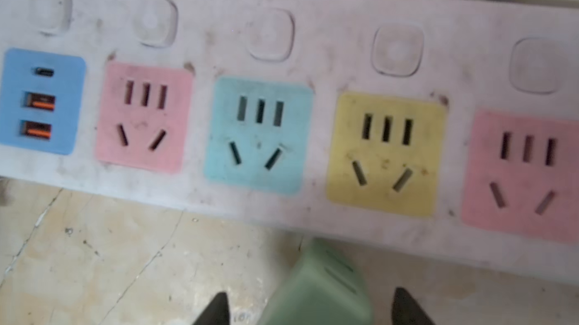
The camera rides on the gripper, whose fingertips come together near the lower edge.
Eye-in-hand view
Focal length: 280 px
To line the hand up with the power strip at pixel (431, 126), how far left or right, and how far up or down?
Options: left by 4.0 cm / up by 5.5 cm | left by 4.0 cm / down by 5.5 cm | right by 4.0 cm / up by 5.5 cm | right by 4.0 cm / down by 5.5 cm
right by 4.0 cm / up by 5.5 cm
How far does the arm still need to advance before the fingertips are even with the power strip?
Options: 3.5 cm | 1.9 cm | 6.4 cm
1.9 cm
